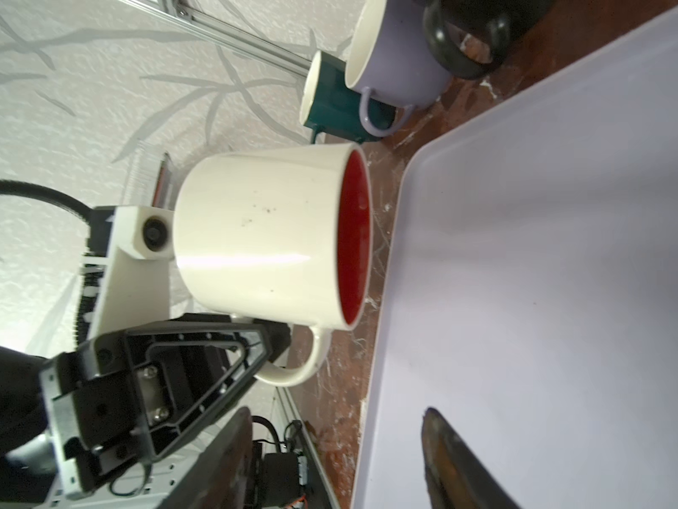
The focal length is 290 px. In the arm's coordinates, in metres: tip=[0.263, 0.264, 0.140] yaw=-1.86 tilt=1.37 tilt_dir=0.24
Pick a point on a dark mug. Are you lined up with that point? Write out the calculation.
Dark mug: at (494, 20)
Where the gripper would land if lowered straight down: (587, 428)
Error right in the image ≈ 0.055 m (measured parallel to the ground, though from here the point appears left of the landing spot)
Error up in the image ≈ 0.231 m
Image right, in the arm's axes = (cos(yaw), sin(yaw)) = (cos(-1.86), sin(-1.86)) = (-0.285, -0.958)
Image up, in the arm's axes = (-sin(yaw), cos(yaw)) = (0.958, -0.285)
Move = error right * image right + error up * image up = 0.055 * (-0.285, -0.958) + 0.231 * (0.958, -0.285) = (0.206, -0.119) m
New position = tip + move = (0.263, 0.264) + (0.206, -0.119) = (0.469, 0.145) m
Length of the move = sqrt(0.206^2 + (-0.119)^2) = 0.238 m
Lined up (within 0.02 m)? 0.238 >= 0.02, so no
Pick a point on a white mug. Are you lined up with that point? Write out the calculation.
White mug: at (273, 211)
Where the gripper would land if lowered straight down: (587, 428)
Error right in the image ≈ 0.010 m (measured parallel to the ground, though from here the point appears left of the landing spot)
Error up in the image ≈ 0.065 m
Image right, in the arm's axes = (cos(yaw), sin(yaw)) = (cos(-1.86), sin(-1.86)) = (-0.285, -0.958)
Image up, in the arm's axes = (-sin(yaw), cos(yaw)) = (0.958, -0.285)
Move = error right * image right + error up * image up = 0.010 * (-0.285, -0.958) + 0.065 * (0.958, -0.285) = (0.059, -0.028) m
New position = tip + move = (0.263, 0.264) + (0.059, -0.028) = (0.322, 0.236) m
Length of the move = sqrt(0.059^2 + (-0.028)^2) = 0.065 m
Lined up (within 0.02 m)? 0.065 >= 0.02, so no
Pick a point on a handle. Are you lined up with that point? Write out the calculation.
Handle: at (446, 51)
Where the gripper would land if lowered straight down: (587, 428)
Error right in the image ≈ 0.038 m (measured parallel to the ground, though from here the point appears left of the landing spot)
Error up in the image ≈ 0.199 m
Image right, in the arm's axes = (cos(yaw), sin(yaw)) = (cos(-1.86), sin(-1.86)) = (-0.285, -0.958)
Image up, in the arm's axes = (-sin(yaw), cos(yaw)) = (0.958, -0.285)
Move = error right * image right + error up * image up = 0.038 * (-0.285, -0.958) + 0.199 * (0.958, -0.285) = (0.180, -0.093) m
New position = tip + move = (0.263, 0.264) + (0.180, -0.093) = (0.443, 0.171) m
Length of the move = sqrt(0.180^2 + (-0.093)^2) = 0.203 m
Lined up (within 0.02 m)? 0.203 >= 0.02, so no
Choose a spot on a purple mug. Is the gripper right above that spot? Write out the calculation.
Purple mug: at (395, 73)
Where the gripper would land if lowered straight down: (587, 428)
Error right in the image ≈ -0.016 m
Error up in the image ≈ 0.272 m
Image right, in the arm's axes = (cos(yaw), sin(yaw)) = (cos(-1.86), sin(-1.86)) = (-0.285, -0.958)
Image up, in the arm's axes = (-sin(yaw), cos(yaw)) = (0.958, -0.285)
Move = error right * image right + error up * image up = -0.016 * (-0.285, -0.958) + 0.272 * (0.958, -0.285) = (0.265, -0.062) m
New position = tip + move = (0.263, 0.264) + (0.265, -0.062) = (0.528, 0.202) m
Length of the move = sqrt(0.265^2 + (-0.062)^2) = 0.272 m
Lined up (within 0.02 m)? 0.272 >= 0.02, so no
